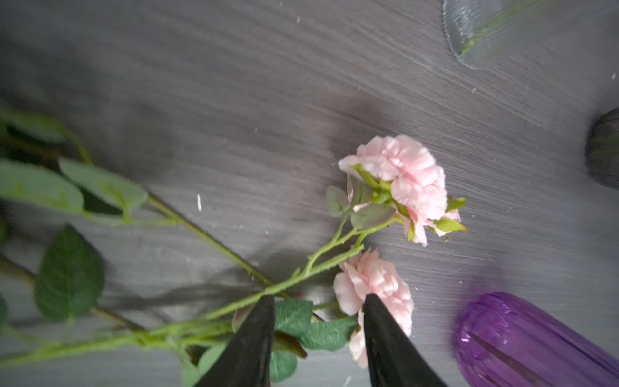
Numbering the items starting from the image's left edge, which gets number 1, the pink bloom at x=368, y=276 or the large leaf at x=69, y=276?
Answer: the large leaf
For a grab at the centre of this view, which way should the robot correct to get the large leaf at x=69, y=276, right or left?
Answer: left
